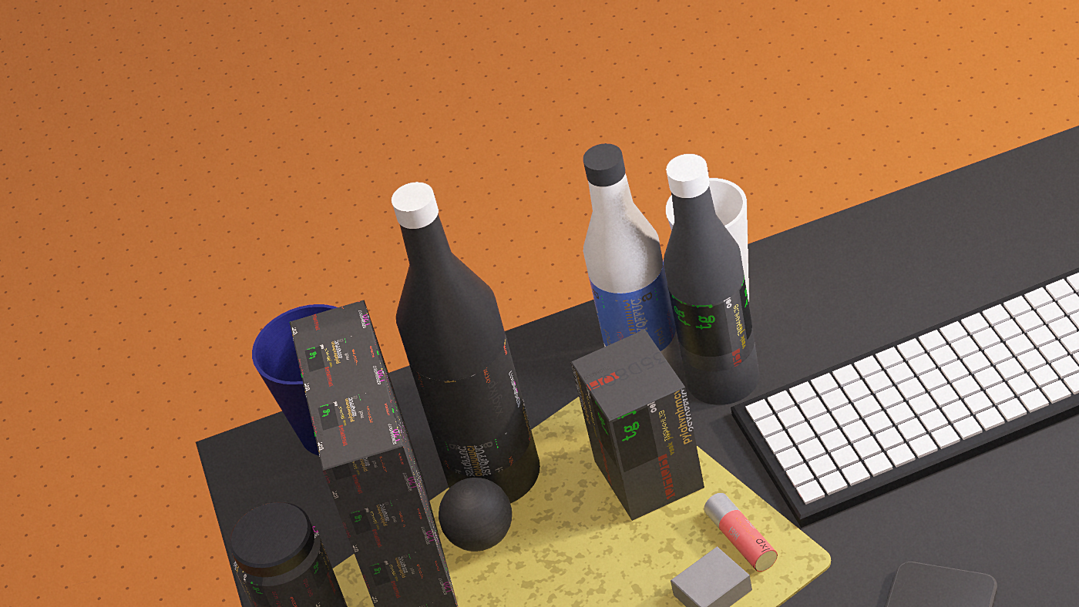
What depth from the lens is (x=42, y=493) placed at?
2681mm

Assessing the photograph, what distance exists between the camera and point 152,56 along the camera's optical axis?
3280 mm

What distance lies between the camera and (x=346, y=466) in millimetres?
1498

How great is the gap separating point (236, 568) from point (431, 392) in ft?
0.636

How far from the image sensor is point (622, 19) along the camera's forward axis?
314.1 cm

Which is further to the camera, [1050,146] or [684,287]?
[1050,146]

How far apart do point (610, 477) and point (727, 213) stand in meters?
0.255

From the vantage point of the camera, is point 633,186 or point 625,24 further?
point 625,24

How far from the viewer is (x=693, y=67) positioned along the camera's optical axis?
3.037 meters

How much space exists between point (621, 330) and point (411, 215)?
0.873ft

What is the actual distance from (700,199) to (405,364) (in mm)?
1146

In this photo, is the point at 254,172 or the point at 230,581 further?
the point at 254,172

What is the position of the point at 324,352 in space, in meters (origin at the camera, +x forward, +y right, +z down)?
(1.575, -0.155, 0.035)

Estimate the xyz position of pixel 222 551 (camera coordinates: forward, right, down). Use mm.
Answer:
(2563, -372, 290)

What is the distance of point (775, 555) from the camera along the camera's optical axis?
1.629 m

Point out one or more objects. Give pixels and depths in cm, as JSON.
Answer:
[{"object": "box", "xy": [638, 424], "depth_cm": 162.4}]

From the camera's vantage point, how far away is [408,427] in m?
1.806

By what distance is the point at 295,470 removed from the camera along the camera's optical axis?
1795 mm
